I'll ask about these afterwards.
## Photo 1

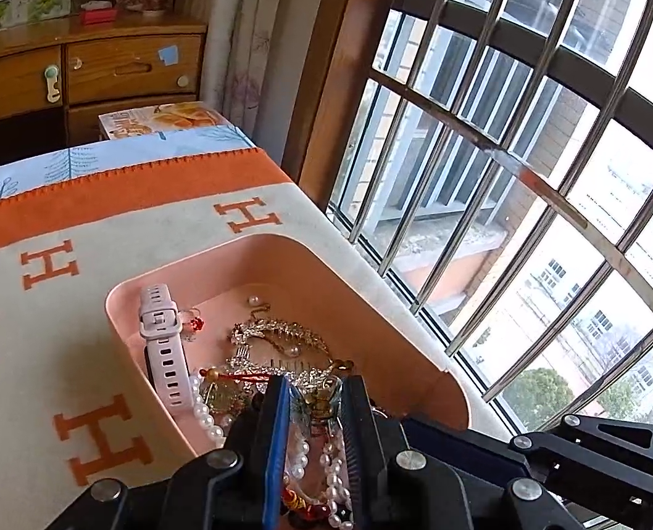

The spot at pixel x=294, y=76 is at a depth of 77.2 cm.
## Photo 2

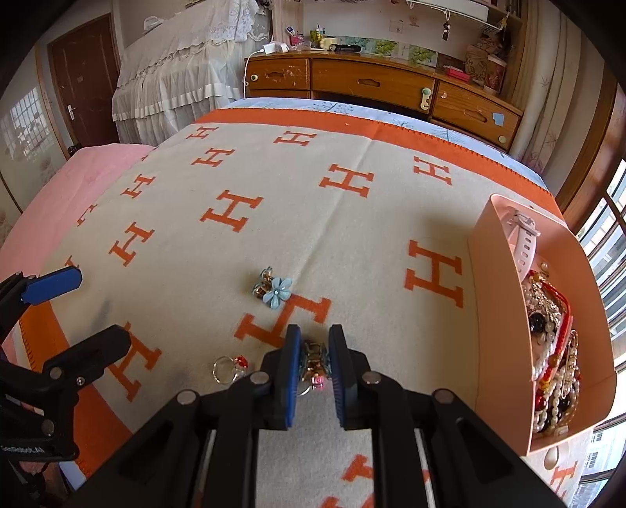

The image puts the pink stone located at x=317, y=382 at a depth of 11.1 cm.
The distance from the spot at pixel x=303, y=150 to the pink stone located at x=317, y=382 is 24.0 cm.
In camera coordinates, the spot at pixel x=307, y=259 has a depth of 16.2 cm.
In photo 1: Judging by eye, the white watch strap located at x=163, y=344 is 15.3 cm from the camera.
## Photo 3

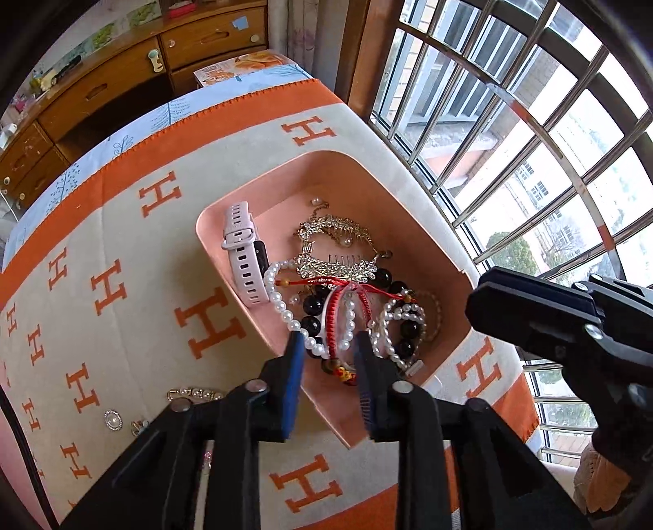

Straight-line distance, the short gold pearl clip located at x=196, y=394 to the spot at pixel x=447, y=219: 69.1 cm.
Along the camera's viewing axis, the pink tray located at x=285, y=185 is 19.2 cm out.
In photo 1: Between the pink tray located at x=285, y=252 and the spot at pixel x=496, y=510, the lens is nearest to the spot at pixel x=496, y=510.
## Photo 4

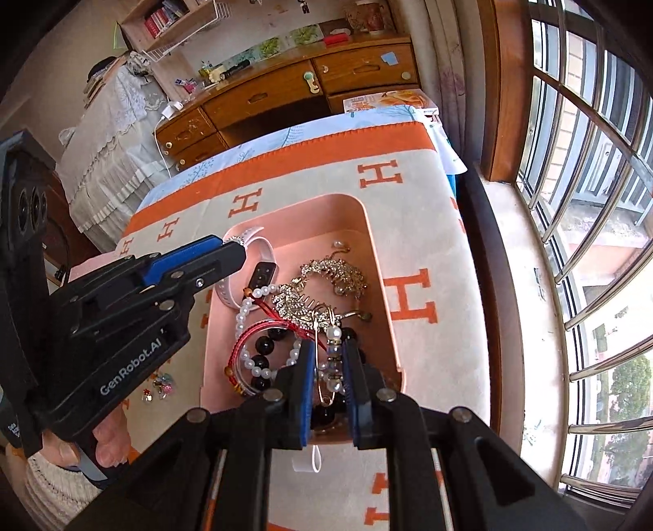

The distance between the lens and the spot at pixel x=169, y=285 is 9.7 cm.
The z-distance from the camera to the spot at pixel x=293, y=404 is 7.4 cm.
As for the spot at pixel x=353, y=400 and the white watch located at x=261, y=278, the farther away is the white watch located at x=261, y=278.
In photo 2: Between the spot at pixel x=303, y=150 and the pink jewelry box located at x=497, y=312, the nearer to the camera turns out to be the pink jewelry box located at x=497, y=312.
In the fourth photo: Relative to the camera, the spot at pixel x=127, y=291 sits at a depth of 11.7 cm.
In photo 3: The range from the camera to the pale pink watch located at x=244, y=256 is 13.8 cm.
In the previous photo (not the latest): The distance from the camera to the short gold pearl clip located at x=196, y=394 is 15.6 cm.
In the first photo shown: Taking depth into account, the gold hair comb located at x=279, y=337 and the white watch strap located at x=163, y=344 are 9.3 cm apart.
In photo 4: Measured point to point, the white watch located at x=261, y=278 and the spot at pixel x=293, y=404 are 15.5 cm apart.
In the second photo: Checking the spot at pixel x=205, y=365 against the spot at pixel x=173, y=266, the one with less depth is the spot at pixel x=205, y=365.
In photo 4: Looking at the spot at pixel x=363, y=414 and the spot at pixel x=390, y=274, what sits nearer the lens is the spot at pixel x=363, y=414.
